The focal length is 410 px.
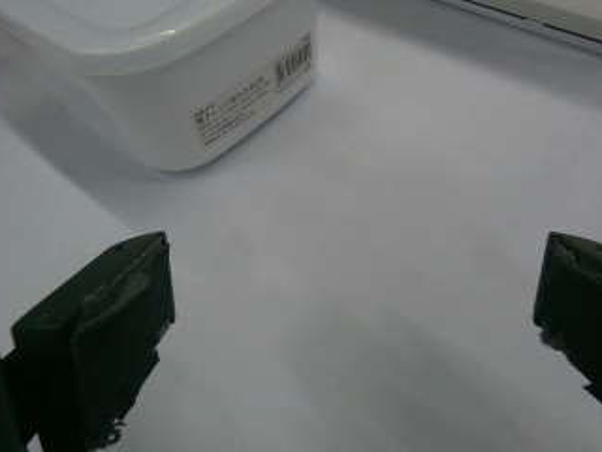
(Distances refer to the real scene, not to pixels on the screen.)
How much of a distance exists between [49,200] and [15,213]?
0.01 m

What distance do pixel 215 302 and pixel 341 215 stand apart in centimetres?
5.8

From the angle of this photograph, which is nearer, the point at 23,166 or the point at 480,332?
the point at 480,332

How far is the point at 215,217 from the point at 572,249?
126 mm

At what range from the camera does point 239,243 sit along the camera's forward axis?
0.525 feet

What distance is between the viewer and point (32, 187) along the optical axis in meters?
0.19

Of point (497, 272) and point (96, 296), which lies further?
point (497, 272)

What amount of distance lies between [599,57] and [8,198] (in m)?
0.29

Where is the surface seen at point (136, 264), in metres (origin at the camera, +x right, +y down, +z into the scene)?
(-0.031, 0.007, 0.077)

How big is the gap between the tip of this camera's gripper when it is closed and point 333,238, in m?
0.04

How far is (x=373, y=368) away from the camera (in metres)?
0.13

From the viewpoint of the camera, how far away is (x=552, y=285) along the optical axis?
81 millimetres

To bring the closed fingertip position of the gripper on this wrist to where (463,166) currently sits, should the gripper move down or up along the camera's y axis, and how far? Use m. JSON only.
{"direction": "up", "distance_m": 0.032}

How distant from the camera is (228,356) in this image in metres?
0.14

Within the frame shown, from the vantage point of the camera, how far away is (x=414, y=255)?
15.0cm

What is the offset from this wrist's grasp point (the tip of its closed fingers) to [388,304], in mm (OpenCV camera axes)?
(17, 21, 28)

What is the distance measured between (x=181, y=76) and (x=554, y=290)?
0.407ft

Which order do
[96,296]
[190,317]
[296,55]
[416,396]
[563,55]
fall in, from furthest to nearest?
[563,55] > [296,55] > [190,317] > [416,396] > [96,296]

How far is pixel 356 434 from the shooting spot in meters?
0.12

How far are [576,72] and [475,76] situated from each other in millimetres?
49

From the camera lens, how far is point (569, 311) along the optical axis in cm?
7.7

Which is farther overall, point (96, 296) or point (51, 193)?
point (51, 193)

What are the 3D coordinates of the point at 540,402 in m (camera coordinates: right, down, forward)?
(0.071, 0.052, 0.118)

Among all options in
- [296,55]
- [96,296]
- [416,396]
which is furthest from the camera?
[296,55]

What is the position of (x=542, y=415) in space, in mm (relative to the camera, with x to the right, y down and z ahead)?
(71, 55, 116)

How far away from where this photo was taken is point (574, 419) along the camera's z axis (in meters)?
0.12

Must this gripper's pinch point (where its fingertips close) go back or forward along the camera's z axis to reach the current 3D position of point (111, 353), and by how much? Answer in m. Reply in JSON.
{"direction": "back", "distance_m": 0.044}
